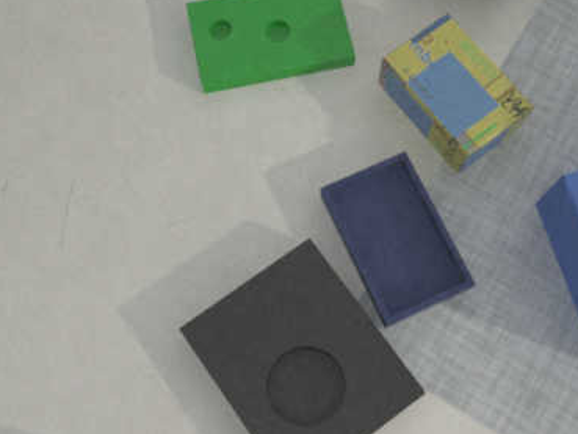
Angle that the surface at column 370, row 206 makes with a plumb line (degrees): 90°
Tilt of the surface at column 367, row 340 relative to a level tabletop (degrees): 0°
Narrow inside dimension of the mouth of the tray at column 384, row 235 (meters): 0.04 meters
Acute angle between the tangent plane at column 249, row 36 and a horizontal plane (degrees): 0°
